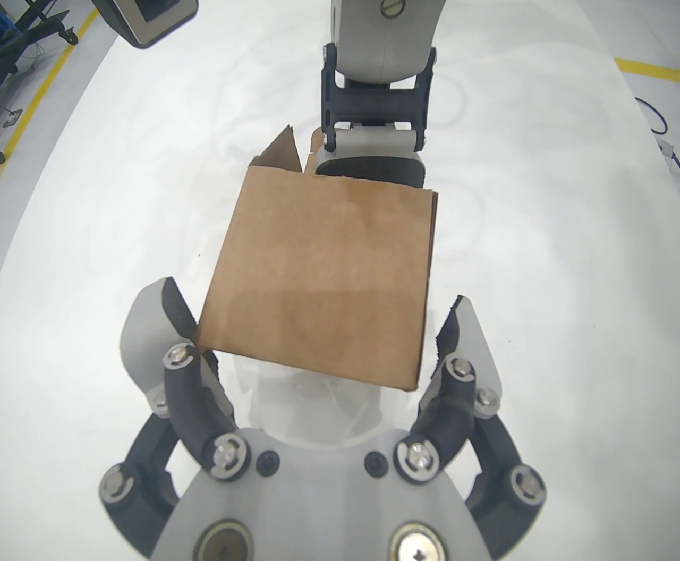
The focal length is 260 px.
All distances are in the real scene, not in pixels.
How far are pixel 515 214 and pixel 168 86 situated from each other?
0.35m

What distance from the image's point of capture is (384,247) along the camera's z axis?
9.5 cm

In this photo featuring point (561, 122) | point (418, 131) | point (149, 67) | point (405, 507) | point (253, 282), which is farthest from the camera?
point (149, 67)

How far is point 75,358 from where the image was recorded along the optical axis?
17.3 centimetres

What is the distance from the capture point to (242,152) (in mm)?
216

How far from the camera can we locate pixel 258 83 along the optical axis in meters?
0.24

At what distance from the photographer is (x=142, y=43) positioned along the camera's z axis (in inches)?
3.68

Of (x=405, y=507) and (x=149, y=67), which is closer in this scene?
(x=405, y=507)

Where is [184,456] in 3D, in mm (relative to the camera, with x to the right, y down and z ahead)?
(-86, 106, 150)

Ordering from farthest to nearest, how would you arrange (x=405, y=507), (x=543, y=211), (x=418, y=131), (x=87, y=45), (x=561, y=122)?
(x=87, y=45) → (x=561, y=122) → (x=543, y=211) → (x=418, y=131) → (x=405, y=507)

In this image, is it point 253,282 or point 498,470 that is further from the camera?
point 253,282

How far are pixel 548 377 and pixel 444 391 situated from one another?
0.13 m

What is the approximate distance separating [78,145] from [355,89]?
29.2 centimetres

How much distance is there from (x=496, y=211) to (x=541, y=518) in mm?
197

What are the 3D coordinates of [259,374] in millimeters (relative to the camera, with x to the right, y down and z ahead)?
(-42, 57, 163)

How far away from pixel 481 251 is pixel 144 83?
1.200 ft

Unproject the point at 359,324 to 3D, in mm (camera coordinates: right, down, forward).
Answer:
(11, 13, 85)

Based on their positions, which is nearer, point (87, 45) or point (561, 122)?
point (561, 122)

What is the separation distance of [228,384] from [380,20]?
19.4 centimetres

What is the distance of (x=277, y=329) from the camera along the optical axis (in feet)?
0.28

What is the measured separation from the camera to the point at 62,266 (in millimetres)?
195

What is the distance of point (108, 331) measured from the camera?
17.7 cm

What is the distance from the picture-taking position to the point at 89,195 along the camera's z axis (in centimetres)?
21.4
